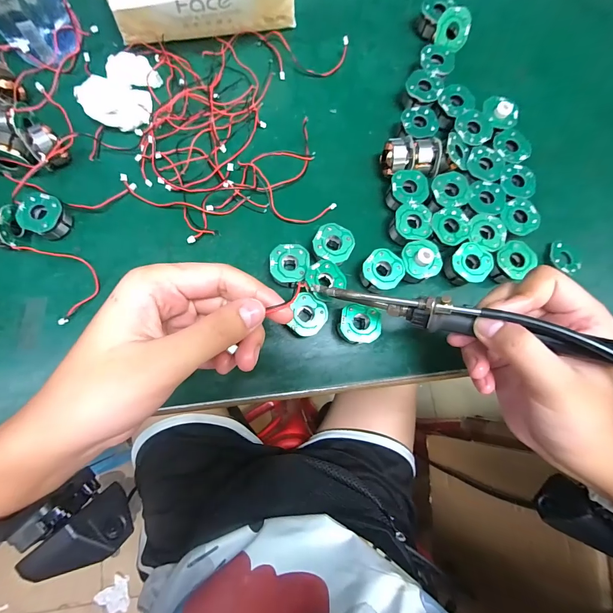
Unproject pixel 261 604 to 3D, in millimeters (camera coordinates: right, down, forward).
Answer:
(-37, 241, 249)

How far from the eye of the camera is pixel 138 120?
0.28m

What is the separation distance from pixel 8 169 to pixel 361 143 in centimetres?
29.7

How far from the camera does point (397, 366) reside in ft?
0.84

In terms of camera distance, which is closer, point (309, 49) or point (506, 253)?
point (506, 253)

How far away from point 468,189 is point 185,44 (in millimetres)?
289

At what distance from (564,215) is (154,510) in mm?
550

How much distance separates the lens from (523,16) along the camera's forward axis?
1.161 ft

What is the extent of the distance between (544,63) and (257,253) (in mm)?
343

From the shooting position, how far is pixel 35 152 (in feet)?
0.80

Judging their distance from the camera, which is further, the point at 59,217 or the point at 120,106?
the point at 120,106

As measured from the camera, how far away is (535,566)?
0.33 metres

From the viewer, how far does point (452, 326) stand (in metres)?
0.19

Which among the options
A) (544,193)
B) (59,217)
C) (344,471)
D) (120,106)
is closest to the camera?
(59,217)

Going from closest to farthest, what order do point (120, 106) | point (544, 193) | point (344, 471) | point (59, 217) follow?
point (59, 217), point (120, 106), point (544, 193), point (344, 471)

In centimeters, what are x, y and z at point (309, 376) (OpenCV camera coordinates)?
(0.1, 5.5, 24.6)

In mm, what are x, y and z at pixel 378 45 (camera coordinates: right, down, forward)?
(69, -252, 327)

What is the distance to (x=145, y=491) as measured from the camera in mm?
398

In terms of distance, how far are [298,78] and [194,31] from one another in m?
0.10

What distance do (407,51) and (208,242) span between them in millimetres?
272

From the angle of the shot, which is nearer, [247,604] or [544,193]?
[247,604]

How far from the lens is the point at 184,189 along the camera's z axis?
0.892 ft

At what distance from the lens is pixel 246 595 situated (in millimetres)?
254
